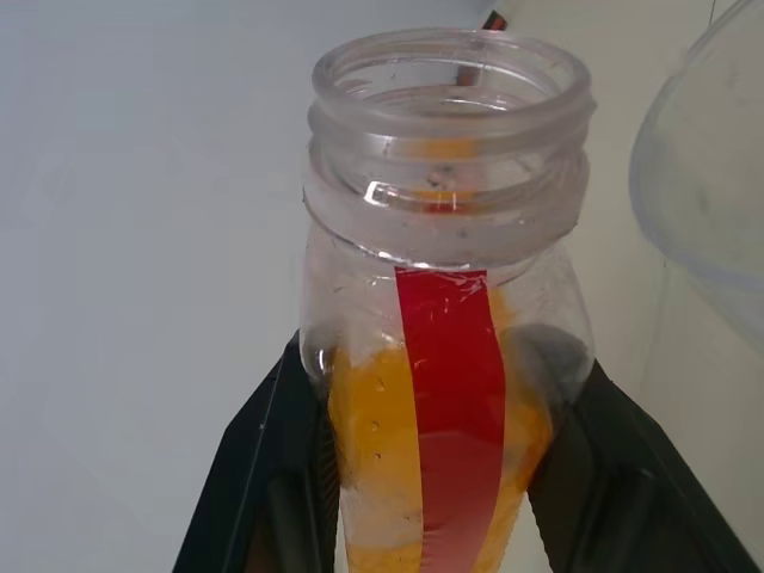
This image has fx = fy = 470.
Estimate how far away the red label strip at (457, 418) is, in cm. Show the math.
Real size ≈ 1.1 cm
Endpoints: (417, 422), (504, 415)
Size in pixels = √((504 − 417)² + (422 − 415)²) = 87 px
Distance from the camera = focal length × real size ÷ size in pixels = 470 × 1.1 ÷ 87 = 5.9 cm
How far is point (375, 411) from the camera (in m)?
0.063
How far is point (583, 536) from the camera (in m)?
0.065
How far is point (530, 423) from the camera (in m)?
0.064
